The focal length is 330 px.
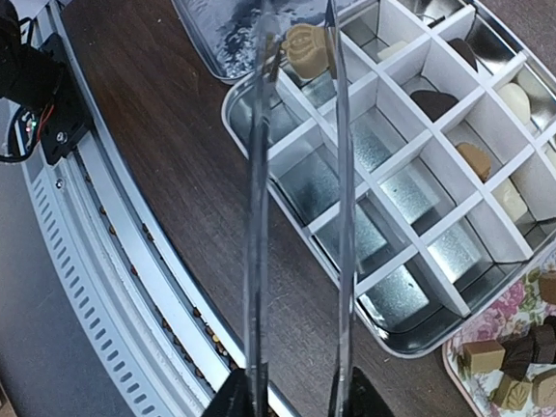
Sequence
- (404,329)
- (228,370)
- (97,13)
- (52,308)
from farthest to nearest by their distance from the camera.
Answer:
(97,13) → (52,308) → (228,370) → (404,329)

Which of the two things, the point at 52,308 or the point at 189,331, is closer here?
the point at 189,331

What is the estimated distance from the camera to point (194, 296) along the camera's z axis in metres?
0.233

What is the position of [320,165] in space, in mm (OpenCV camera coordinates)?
(29, -29, 217)

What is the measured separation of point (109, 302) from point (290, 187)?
0.181 metres

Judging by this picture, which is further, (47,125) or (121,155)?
(47,125)

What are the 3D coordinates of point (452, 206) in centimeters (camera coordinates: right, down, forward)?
(11.3, -0.1, 19.2)

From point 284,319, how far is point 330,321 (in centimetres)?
3.2

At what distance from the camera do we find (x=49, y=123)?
11.36 inches

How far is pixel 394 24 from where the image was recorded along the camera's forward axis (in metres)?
0.185

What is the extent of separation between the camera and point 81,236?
0.265 metres

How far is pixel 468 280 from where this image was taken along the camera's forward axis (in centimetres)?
18.3

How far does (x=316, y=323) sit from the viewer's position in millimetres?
209

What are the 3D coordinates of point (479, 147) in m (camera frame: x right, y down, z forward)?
(0.136, -0.042, 0.191)

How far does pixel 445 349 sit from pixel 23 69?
1.393ft

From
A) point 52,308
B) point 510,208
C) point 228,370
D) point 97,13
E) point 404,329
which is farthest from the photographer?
point 97,13

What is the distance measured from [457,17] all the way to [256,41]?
6.14 inches

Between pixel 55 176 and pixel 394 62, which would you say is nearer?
pixel 394 62

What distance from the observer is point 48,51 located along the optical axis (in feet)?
1.040

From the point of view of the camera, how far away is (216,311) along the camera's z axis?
0.228 m

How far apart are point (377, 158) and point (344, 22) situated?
93 mm

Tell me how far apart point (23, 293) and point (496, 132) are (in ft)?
1.497

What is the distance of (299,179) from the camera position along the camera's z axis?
220 mm
